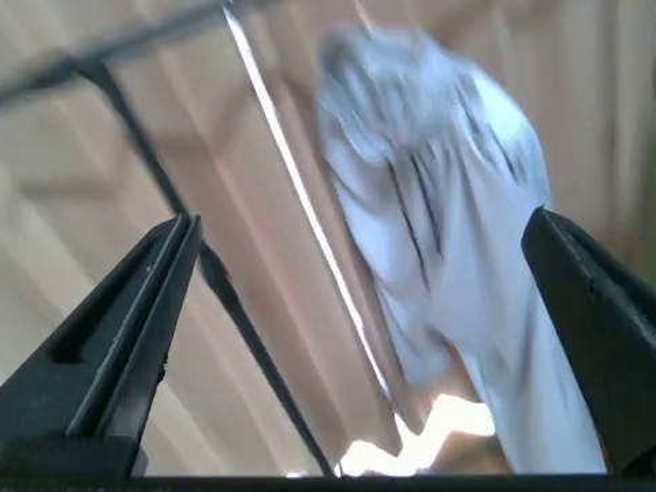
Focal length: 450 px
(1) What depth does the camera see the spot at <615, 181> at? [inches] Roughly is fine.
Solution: 35
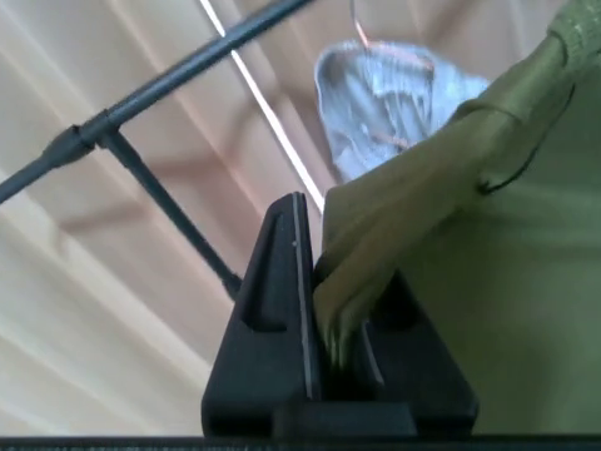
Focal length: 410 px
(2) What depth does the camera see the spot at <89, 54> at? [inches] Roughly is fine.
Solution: 21
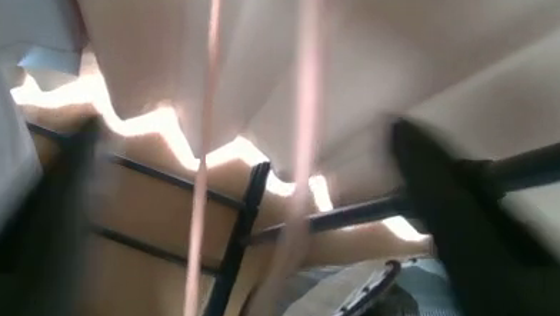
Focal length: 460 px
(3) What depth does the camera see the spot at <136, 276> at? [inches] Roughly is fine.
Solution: 38
